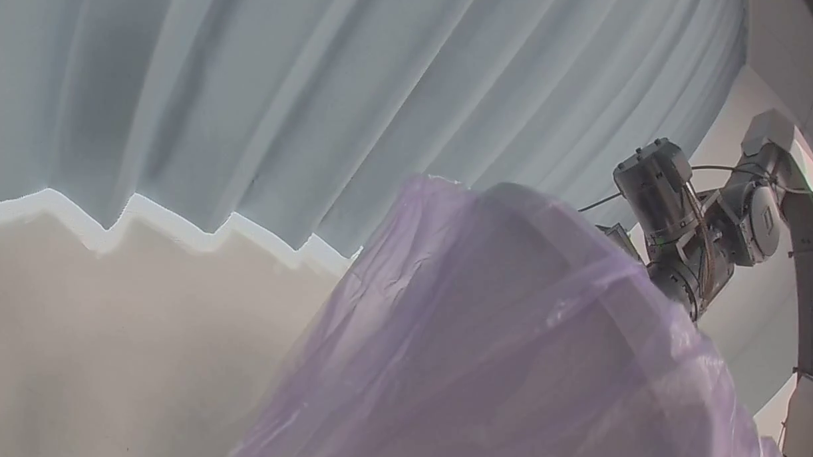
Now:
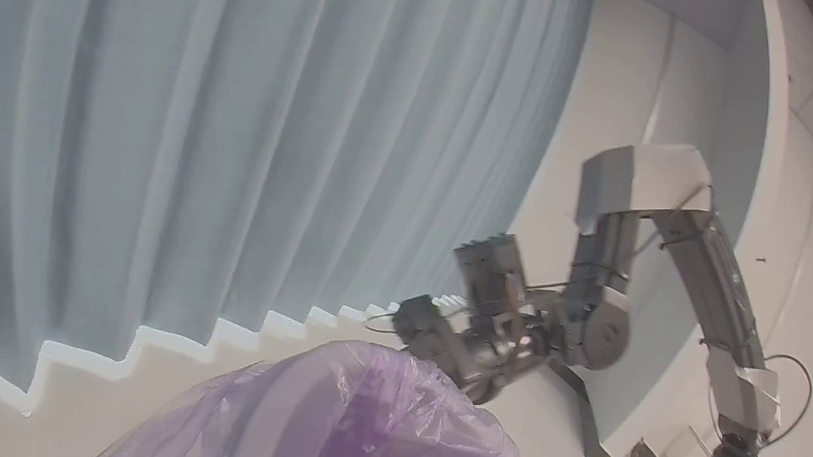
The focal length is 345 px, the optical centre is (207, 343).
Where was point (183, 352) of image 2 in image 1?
[270, 251]
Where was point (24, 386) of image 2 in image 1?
[105, 224]
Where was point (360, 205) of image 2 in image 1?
[484, 164]
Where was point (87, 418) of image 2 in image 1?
[162, 276]
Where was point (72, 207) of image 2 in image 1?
[212, 51]
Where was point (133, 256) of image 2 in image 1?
[263, 118]
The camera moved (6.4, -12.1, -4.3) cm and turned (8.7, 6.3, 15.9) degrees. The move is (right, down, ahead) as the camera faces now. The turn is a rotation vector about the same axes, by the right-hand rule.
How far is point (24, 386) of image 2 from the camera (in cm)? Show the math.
Same point in image 1: (105, 224)
Lens distortion: too large to triangulate
Estimated depth ~ 52.8 cm
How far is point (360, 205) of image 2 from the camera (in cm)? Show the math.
Same point in image 1: (484, 164)
Lens distortion: too large to triangulate
Estimated depth ~ 77.9 cm
